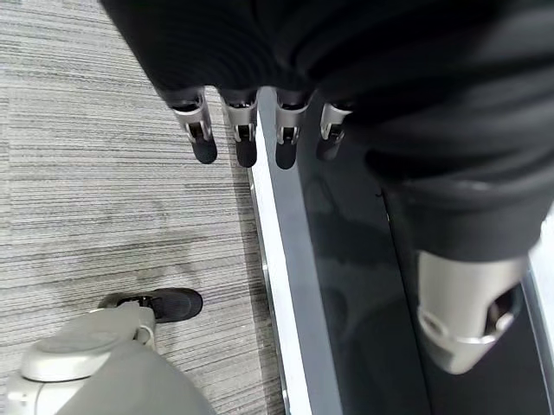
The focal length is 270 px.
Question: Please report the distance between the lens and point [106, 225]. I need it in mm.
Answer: Approx. 526 millimetres

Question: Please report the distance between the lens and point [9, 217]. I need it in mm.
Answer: Approx. 482 millimetres

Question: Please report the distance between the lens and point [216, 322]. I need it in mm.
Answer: Approx. 552 millimetres

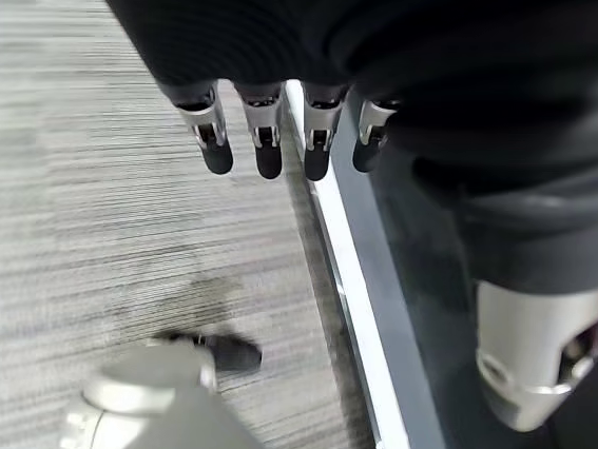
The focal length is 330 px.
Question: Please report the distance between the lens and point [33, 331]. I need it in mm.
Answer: Approx. 506 millimetres

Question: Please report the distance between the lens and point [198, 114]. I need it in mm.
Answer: Approx. 130 millimetres

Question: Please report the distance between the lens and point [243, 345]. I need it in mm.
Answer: Approx. 544 millimetres

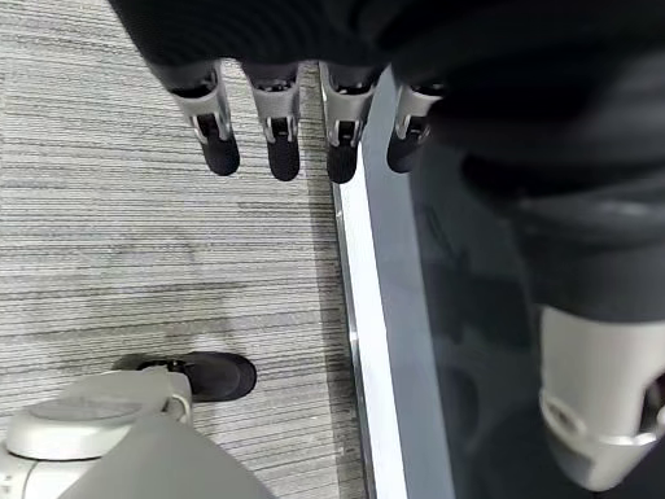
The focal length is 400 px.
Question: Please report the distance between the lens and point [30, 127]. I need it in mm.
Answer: Approx. 560 millimetres

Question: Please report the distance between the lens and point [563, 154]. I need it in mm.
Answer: Approx. 57 millimetres

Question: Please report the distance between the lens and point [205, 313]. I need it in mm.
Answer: Approx. 555 millimetres

